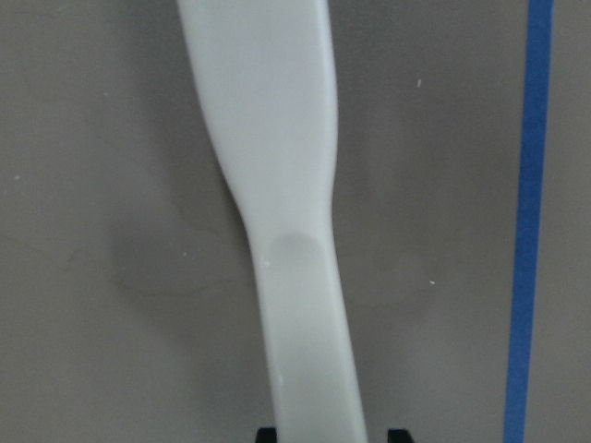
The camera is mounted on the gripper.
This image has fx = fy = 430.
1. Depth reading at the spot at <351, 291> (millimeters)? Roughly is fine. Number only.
181
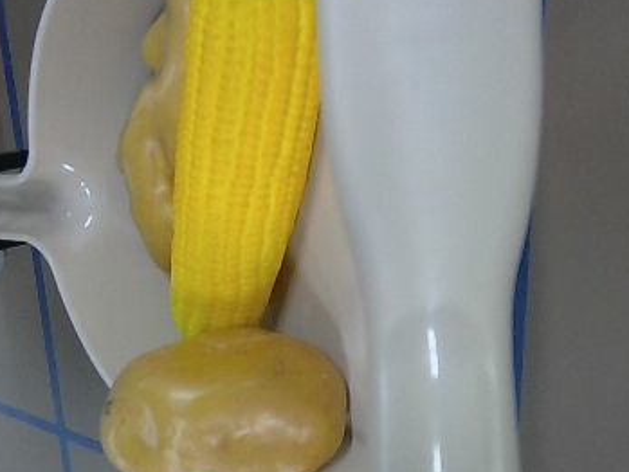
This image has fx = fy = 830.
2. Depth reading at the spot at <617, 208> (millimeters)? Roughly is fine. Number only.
369
